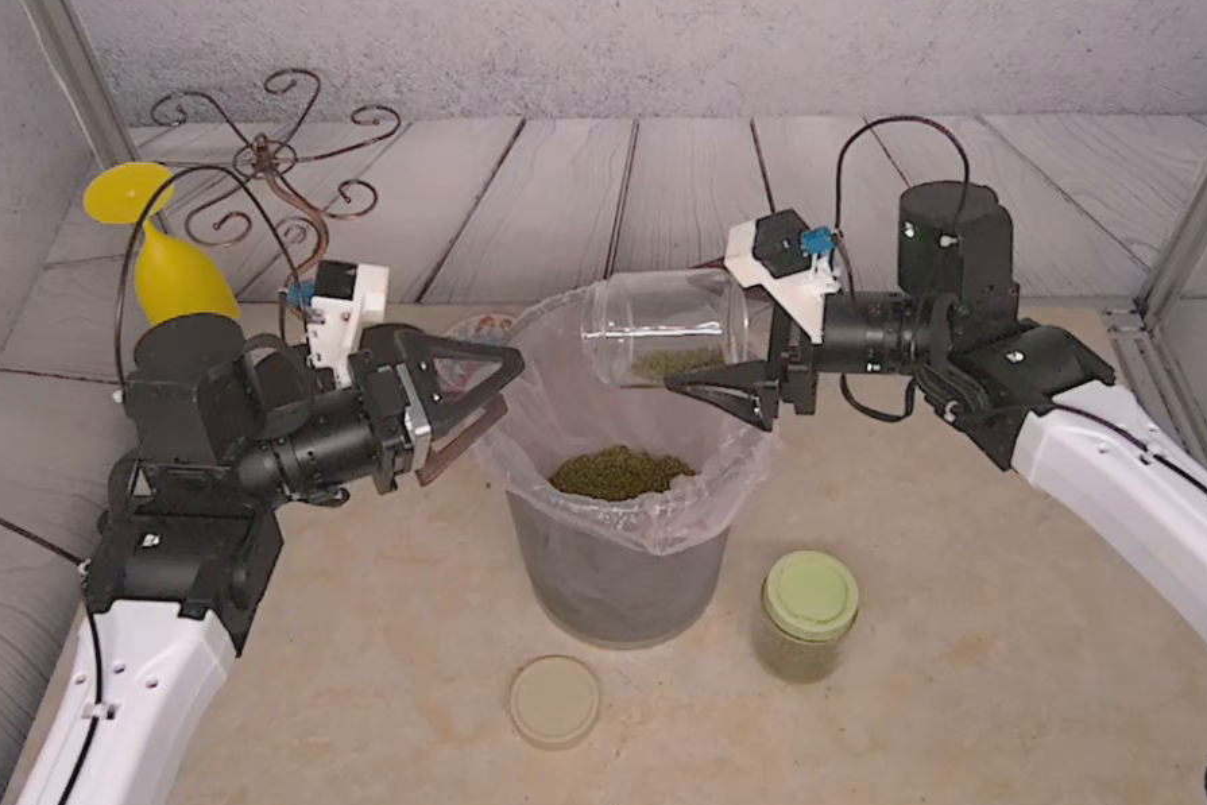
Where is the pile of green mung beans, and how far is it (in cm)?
(619, 472), 99.8 cm
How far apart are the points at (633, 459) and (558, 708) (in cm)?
24.5
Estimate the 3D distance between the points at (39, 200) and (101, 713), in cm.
67.0
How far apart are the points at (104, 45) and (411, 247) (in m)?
0.373
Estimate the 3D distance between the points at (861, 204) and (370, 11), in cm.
56.9
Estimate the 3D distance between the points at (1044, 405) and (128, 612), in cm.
49.6
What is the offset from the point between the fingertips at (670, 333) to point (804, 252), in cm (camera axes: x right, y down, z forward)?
7.6, -4.4, -10.4
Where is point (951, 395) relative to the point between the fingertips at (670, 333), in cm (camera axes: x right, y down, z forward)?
16.1, 4.2, -11.7
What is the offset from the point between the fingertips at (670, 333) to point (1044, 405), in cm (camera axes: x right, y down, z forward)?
20.2, 4.7, -15.2
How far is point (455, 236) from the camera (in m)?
1.200
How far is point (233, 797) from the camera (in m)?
0.864
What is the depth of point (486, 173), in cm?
113.0
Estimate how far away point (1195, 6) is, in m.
0.984
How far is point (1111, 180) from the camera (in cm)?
114.0
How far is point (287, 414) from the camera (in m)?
0.602
